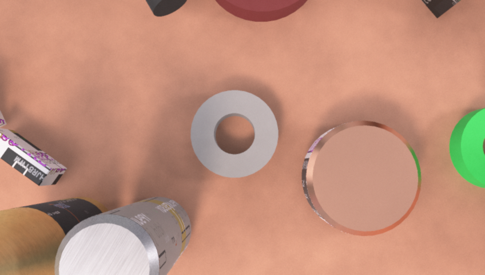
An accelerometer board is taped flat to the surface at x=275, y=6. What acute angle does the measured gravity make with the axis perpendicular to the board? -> roughly 0°
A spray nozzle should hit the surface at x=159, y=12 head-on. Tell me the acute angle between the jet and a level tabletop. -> roughly 0°
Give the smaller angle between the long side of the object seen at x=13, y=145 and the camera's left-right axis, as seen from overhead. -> roughly 35°
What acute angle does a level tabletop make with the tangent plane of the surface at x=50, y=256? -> roughly 61°
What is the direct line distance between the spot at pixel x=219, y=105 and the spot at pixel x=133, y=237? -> roughly 146 millimetres
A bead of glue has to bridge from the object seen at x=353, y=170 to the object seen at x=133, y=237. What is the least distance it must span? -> roughly 94 millimetres
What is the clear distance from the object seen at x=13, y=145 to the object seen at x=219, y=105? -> roughly 106 millimetres
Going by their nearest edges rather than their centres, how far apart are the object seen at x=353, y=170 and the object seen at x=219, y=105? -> roughly 25 millimetres
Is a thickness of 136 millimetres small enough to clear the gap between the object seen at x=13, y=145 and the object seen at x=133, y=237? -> no
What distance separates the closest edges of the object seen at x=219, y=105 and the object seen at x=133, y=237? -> roughly 37 millimetres
